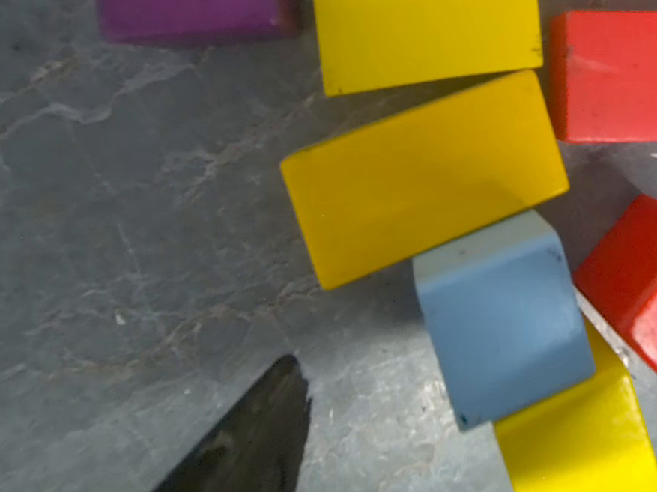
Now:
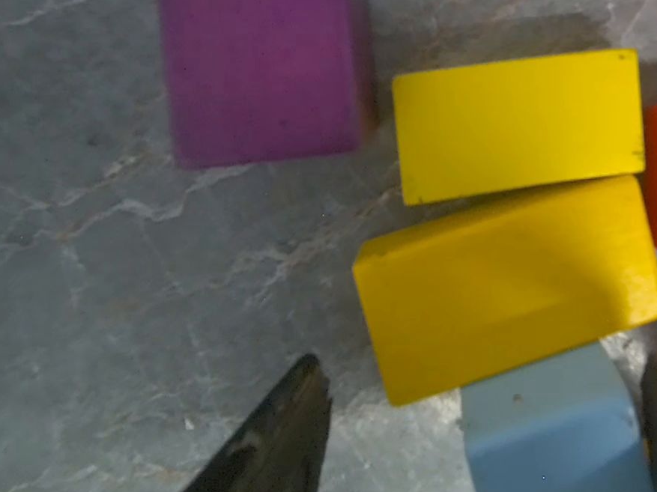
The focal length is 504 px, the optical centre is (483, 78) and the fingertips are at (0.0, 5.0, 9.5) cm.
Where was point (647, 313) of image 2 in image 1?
[552, 189]
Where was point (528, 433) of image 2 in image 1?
[471, 273]
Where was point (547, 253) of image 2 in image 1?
[460, 140]
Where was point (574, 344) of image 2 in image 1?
[489, 222]
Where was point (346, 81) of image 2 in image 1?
out of view
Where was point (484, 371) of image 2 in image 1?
[408, 252]
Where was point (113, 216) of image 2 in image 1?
[40, 119]
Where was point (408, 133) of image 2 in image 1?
[329, 32]
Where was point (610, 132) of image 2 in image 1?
[511, 30]
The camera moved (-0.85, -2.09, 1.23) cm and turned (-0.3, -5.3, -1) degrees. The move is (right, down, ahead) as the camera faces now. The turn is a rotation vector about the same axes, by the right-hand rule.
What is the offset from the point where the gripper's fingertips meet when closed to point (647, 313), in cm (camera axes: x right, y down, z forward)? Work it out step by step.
Match in image 1: (552, 189)
Lens distortion: small
With the camera's turn undone = (552, 189) rotated by (0.3, 5.3, 1) degrees = (598, 190)
Shift in y = 190 - 313 = -123 px
Pixels from centre = 190 - 78 = 112 px
Depth = (focal length * move down - pixels from centre * move ahead) / shift = (504 * (-2.09) - 112 * 1.23) / (-123) = (-1053.36 - 137.76) / (-123) = -1191.12 / (-123) = 9.7 cm
Right of the camera ~ 3.1 cm
Down from the camera ~ 4.2 cm
From the fingertips = (right, down, depth) - fingertips = (3.1, 4.2, 9.7) - (0.0, 5.0, 9.5) = (3.1, -0.8, 0.2) cm
Is that point where the fingertips would close? maybe
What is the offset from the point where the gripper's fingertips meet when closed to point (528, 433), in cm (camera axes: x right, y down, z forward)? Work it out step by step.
Match in image 1: (471, 273)
Lens distortion: small
With the camera's turn undone = (471, 273) rotated by (0.3, 5.3, 1) degrees = (514, 270)
Shift in y = 270 - 433 = -163 px
Pixels from centre = 270 - 78 = 192 px
Depth = (focal length * move down - pixels from centre * move ahead) / shift = (504 * (-2.09) - 192 * 1.23) / (-163) = (-1053.36 - 236.16) / (-163) = -1289.52 / (-163) = 7.9 cm
Right of the camera ~ 0.7 cm
Down from the camera ~ 5.2 cm
From the fingertips = (right, down, depth) - fingertips = (0.7, 5.2, 7.9) - (0.0, 5.0, 9.5) = (0.7, 0.2, -1.6) cm
Is that point where the fingertips would close? yes
